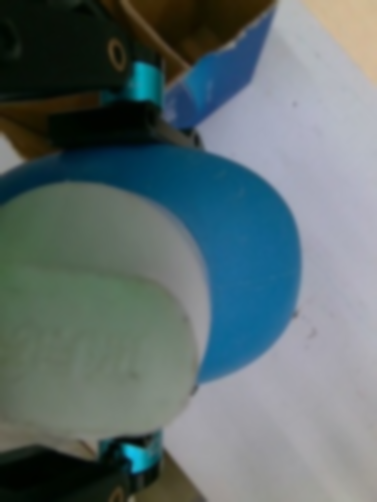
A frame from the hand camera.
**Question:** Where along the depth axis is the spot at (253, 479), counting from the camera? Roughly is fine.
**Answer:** Around 46 centimeters.

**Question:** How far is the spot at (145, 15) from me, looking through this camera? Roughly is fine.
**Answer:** Around 33 centimeters.

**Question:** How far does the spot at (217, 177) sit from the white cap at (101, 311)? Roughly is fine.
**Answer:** Around 5 centimeters.

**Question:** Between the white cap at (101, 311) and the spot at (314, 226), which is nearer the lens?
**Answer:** The white cap at (101, 311).

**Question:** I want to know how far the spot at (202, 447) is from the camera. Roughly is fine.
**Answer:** Around 45 centimeters.

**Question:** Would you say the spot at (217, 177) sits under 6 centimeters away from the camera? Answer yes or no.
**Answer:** No.

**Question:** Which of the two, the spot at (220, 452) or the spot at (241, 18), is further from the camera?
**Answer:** The spot at (220, 452).

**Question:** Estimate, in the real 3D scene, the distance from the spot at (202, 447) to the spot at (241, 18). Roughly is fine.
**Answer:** Around 51 centimeters.

